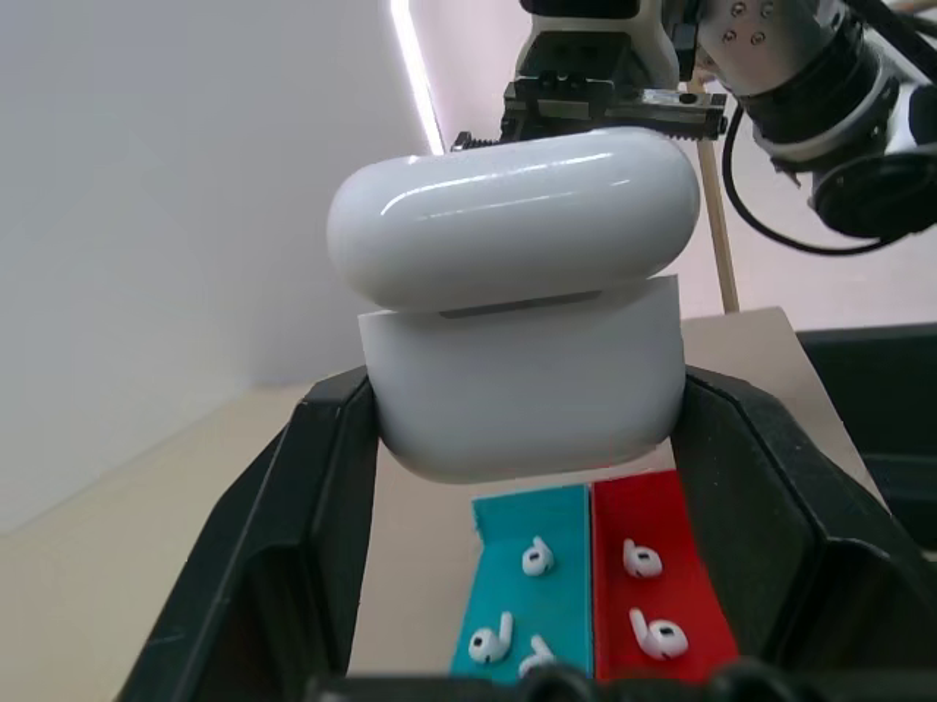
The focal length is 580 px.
Edge to edge, how wide is the tiny glossy white plastic earbud at <662, 639>? approximately 1.5 centimetres
Roughly how long would you say the tiny glossy white plastic earbud at <662, 639> is? approximately 2.3 centimetres
What depth does the camera see the tiny glossy white plastic earbud at <662, 639> at? approximately 23.4 centimetres
